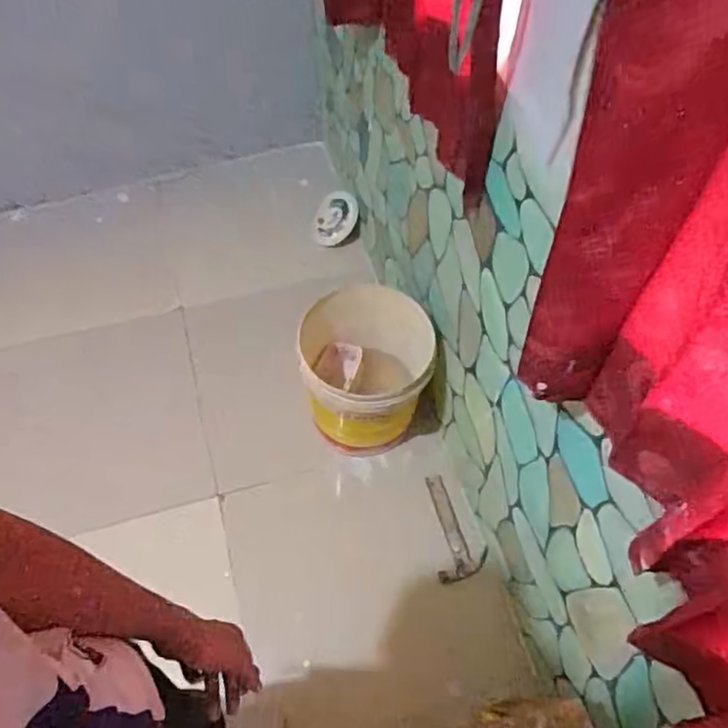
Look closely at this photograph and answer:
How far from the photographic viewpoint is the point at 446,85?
1.071 metres

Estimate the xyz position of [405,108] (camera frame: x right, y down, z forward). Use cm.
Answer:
(8.4, -51.6, 126.6)

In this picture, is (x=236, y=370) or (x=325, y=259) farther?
(x=325, y=259)

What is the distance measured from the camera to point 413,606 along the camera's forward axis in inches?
55.65

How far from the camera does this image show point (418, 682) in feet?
4.331

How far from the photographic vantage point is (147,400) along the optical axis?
1.711m

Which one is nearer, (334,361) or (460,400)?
(460,400)

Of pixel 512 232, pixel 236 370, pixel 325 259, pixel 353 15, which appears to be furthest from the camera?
pixel 325 259

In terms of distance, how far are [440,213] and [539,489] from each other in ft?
1.888

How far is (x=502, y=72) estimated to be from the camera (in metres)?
0.874

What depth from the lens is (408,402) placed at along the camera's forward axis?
1311 mm

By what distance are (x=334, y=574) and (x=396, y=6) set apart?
1.185 meters

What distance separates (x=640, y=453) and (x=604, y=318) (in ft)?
0.565

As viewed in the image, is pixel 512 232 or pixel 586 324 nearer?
pixel 586 324

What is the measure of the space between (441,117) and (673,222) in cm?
65.5

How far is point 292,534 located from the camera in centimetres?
153.0

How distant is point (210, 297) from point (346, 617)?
3.090 ft

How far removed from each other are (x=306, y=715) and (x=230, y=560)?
377mm

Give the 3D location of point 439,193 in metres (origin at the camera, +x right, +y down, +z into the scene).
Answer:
(0.150, -0.338, 1.247)

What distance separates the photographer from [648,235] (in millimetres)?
609

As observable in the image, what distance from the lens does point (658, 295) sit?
63.0 centimetres

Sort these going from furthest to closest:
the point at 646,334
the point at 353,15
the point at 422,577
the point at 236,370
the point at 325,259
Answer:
the point at 325,259 > the point at 236,370 > the point at 422,577 > the point at 353,15 > the point at 646,334

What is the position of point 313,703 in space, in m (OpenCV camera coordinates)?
(-0.104, 0.702, 1.297)
